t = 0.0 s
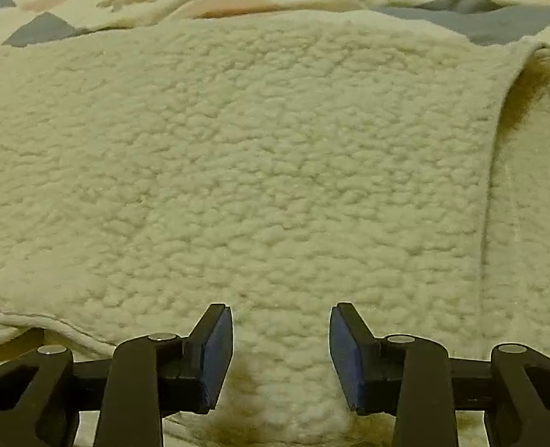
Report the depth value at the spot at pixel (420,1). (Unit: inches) 17.4 in.
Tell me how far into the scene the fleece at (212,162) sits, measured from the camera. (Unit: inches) 10.8 in.
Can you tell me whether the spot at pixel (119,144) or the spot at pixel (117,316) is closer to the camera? The spot at pixel (117,316).
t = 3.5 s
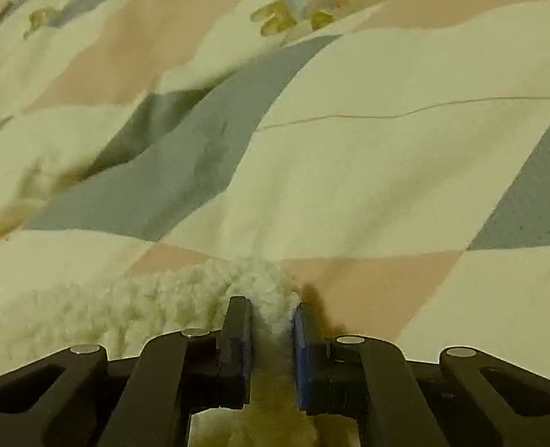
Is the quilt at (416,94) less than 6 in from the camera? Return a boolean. False
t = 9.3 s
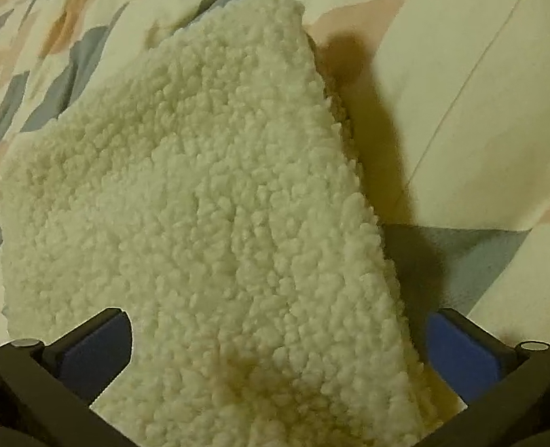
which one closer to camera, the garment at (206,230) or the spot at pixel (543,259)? The spot at pixel (543,259).
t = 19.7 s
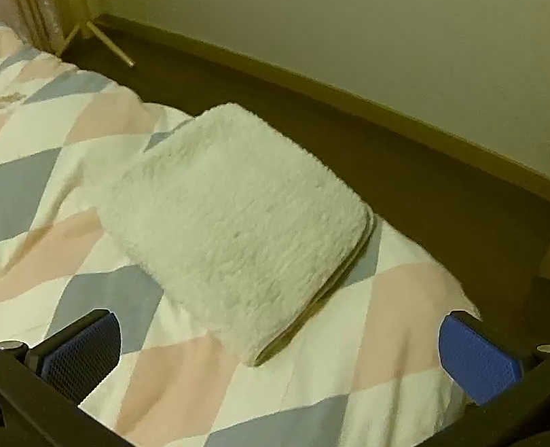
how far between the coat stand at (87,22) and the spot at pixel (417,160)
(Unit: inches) 62.5 in.
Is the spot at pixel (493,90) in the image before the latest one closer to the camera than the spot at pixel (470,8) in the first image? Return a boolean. True
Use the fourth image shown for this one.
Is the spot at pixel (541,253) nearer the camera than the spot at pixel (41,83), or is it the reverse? The spot at pixel (41,83).
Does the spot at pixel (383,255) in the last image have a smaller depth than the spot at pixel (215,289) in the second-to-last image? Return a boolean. False
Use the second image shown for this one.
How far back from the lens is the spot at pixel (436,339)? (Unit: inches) 5.8 in.
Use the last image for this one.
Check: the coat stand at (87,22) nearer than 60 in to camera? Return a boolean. False
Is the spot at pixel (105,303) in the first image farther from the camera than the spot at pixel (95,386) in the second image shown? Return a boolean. True
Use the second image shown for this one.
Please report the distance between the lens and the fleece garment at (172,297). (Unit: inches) 5.6 in.
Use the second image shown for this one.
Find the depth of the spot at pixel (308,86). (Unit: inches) 9.3 in.
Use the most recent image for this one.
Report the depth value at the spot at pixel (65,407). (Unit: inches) 2.8 in.
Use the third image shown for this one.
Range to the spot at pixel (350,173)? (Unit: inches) 7.5 in.
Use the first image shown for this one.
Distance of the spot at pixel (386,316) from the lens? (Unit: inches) 7.9 in.
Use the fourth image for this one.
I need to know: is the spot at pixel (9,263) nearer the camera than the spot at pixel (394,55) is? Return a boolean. True
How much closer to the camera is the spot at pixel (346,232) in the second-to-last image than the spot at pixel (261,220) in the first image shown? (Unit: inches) 2.3 in.
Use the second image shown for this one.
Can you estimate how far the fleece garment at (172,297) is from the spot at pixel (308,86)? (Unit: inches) 5.3 in.
